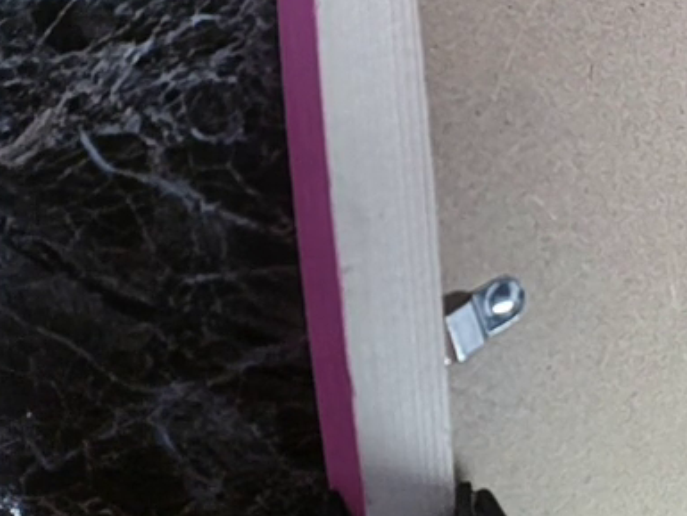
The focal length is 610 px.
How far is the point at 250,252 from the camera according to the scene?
91 mm

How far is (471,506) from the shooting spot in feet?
0.283

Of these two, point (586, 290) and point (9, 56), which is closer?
point (9, 56)

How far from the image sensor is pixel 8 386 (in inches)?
3.22

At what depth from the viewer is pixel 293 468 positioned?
0.099 metres

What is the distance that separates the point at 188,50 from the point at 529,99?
54 millimetres

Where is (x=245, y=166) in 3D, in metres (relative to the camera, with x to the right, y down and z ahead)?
(-0.014, -0.013, 0.089)

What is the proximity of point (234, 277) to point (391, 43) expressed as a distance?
4.1cm

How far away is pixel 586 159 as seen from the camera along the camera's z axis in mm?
98

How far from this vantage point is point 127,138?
0.270ft

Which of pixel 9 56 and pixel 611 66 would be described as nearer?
pixel 9 56

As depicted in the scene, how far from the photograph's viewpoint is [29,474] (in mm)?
85

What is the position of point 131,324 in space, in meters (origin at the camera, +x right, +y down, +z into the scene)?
(-0.031, 0.010, 0.087)

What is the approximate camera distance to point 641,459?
0.114m

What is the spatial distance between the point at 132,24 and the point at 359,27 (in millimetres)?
33

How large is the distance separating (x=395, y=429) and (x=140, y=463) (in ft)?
0.132

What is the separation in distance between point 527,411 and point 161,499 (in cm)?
6.3

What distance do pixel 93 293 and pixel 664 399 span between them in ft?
0.357

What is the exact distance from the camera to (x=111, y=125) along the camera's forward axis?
8.1cm

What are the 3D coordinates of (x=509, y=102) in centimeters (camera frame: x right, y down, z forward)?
(2.6, -2.4, 9.2)

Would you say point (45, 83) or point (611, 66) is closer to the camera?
point (45, 83)
